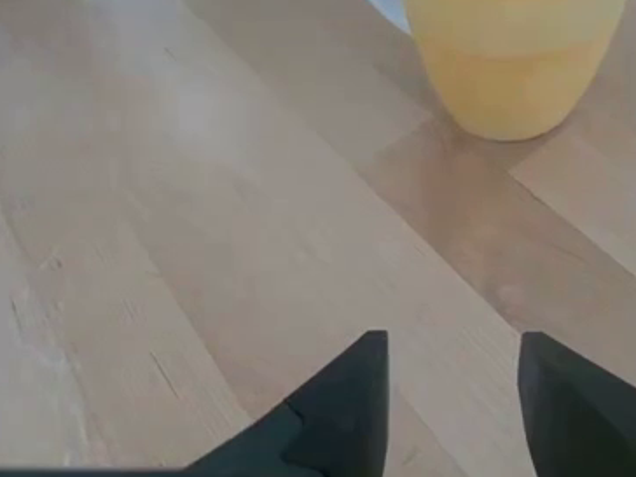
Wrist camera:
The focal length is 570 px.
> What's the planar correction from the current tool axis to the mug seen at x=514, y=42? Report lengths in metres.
0.027 metres right; 0.063 metres up.
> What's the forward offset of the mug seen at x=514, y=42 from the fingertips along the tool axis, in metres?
Around 0.113 metres.
